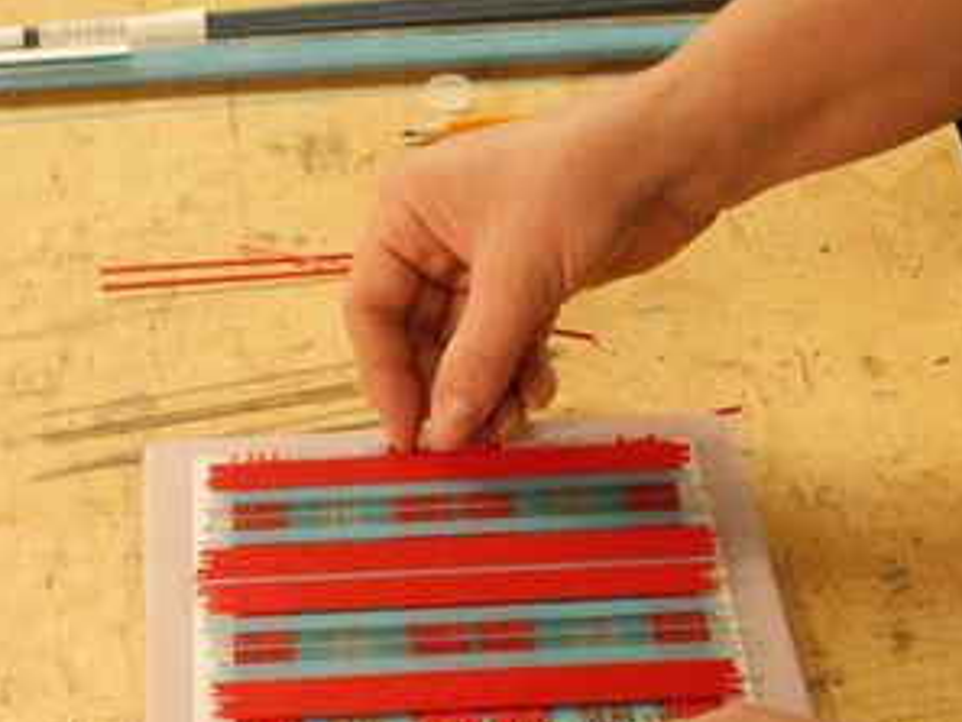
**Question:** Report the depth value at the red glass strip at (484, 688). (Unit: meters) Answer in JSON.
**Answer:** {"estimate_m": 0.971}

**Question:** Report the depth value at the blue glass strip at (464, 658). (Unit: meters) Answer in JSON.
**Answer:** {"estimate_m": 0.981}

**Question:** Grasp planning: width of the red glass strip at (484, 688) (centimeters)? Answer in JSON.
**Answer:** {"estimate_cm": 0.9}

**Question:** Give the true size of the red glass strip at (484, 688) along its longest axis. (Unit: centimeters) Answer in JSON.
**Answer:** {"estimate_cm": 14.6}

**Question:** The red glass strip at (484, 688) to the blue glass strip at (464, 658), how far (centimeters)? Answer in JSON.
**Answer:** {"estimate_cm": 1.4}

